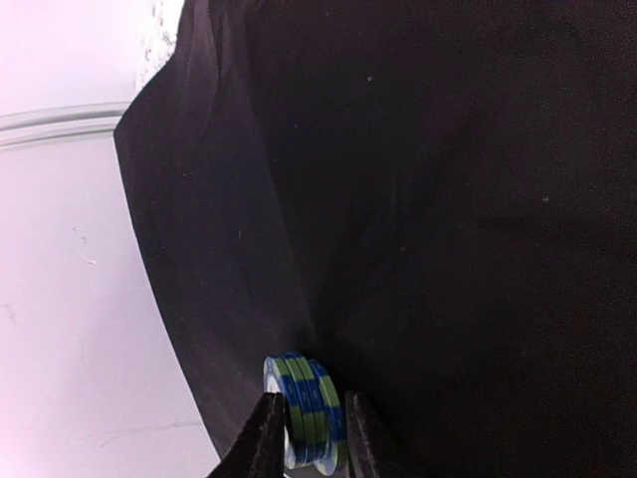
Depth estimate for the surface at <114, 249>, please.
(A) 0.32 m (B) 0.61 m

A

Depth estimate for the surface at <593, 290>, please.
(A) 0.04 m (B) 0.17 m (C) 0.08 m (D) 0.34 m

A

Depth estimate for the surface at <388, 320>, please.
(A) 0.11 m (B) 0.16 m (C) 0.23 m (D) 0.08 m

D

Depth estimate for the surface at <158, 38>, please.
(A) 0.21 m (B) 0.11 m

A

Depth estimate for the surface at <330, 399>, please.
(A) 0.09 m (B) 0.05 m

A

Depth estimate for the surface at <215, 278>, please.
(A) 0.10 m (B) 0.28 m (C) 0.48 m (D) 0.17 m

D

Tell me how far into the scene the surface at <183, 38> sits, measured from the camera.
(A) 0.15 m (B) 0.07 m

A

